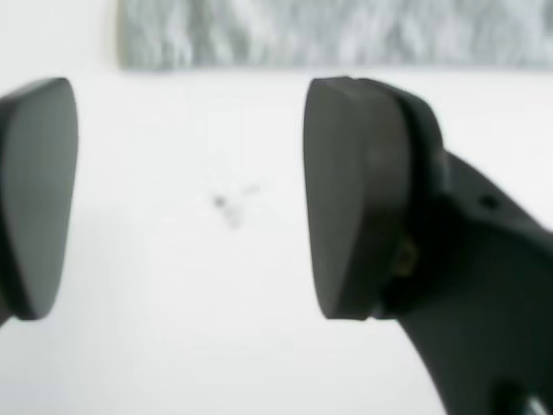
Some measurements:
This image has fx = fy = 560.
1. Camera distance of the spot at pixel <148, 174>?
7.6 inches
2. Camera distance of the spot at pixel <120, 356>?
7.4 inches
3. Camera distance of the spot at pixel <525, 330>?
2.9 inches
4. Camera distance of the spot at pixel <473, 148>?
7.6 inches
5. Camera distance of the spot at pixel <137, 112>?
7.7 inches
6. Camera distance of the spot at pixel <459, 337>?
3.4 inches
